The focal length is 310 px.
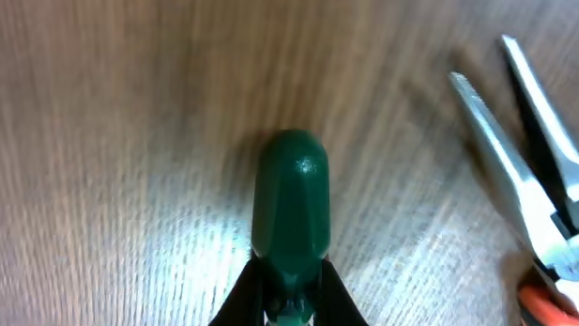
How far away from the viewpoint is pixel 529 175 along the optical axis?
67 millimetres

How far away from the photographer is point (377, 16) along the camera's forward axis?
0.07 m

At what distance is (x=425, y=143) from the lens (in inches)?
3.11

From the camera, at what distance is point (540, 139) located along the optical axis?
69 mm

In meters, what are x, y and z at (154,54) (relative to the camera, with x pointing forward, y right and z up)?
(0.073, -0.033, 0.026)

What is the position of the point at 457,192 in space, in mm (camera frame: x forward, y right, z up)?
(84, 47, -8)

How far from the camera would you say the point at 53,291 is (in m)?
0.10

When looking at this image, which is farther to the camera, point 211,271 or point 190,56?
point 211,271

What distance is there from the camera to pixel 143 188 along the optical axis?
8.8 centimetres

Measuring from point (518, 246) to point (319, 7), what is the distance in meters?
0.09

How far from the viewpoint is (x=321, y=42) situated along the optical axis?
0.07 meters

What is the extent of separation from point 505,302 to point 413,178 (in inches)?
2.29

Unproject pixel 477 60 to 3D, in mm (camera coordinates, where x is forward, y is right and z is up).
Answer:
(71, 44, 24)

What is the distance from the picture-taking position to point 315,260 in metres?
0.07

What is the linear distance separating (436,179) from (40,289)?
134 mm

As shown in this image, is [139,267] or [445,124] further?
[139,267]

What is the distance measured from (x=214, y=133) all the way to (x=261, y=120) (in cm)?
1.3

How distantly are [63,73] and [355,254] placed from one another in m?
0.09

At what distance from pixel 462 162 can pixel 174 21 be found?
80 millimetres

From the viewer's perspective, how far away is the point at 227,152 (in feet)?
0.27
